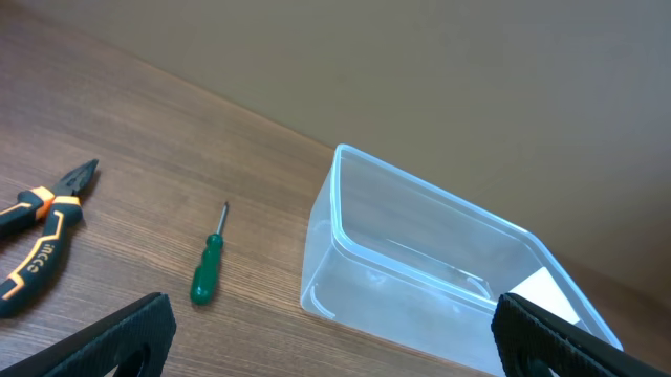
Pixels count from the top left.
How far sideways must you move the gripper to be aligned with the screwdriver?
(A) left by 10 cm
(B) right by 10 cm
A
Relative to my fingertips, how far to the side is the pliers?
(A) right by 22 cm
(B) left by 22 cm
B
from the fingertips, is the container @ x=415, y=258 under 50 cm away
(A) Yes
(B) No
A
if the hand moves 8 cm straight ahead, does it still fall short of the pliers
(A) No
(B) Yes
B
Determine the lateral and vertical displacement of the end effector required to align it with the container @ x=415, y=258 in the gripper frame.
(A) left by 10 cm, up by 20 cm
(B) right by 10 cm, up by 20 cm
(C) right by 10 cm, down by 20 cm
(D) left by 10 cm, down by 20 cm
C
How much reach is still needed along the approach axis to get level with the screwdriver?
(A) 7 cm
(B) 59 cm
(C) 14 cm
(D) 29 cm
C
